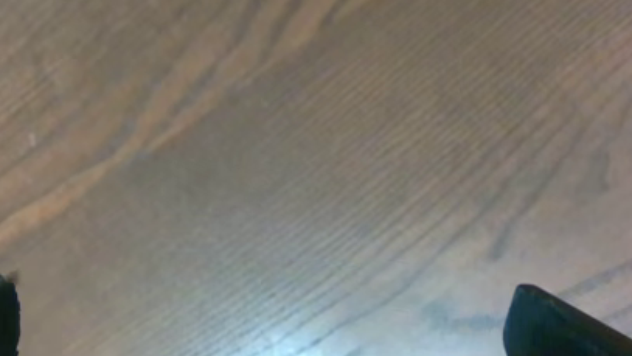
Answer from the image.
the surface at (83, 66) camera distance (centimeters) = 32.6
the surface at (578, 80) camera distance (centimeters) = 32.5
the surface at (47, 39) camera distance (centimeters) = 32.5
